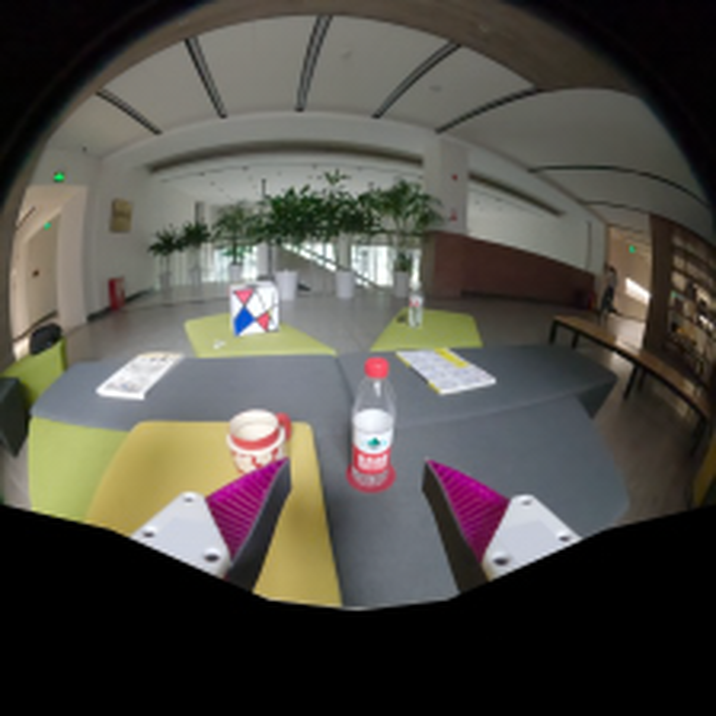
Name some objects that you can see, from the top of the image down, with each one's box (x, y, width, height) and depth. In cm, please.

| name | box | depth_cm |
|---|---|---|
| green potted plant | [316, 169, 45, 128] | 368.3 |
| green potted plant | [374, 179, 70, 118] | 385.9 |
| green potted plant | [256, 185, 64, 115] | 345.6 |
| green potted plant | [336, 189, 44, 108] | 380.2 |
| green potted plant | [179, 221, 32, 63] | 503.5 |
| green potted plant | [147, 227, 32, 64] | 477.9 |
| colorful geometric patterned bag | [230, 281, 48, 55] | 115.7 |
| plastic water bottle | [409, 284, 16, 42] | 139.4 |
| green chair | [371, 310, 112, 42] | 147.5 |
| green chair | [185, 313, 151, 45] | 116.5 |
| yellow and white booklet | [396, 348, 99, 45] | 92.8 |
| white magazine | [96, 352, 86, 48] | 77.0 |
| plastic water bottle | [348, 358, 48, 134] | 39.1 |
| red and white mug | [227, 409, 64, 64] | 36.5 |

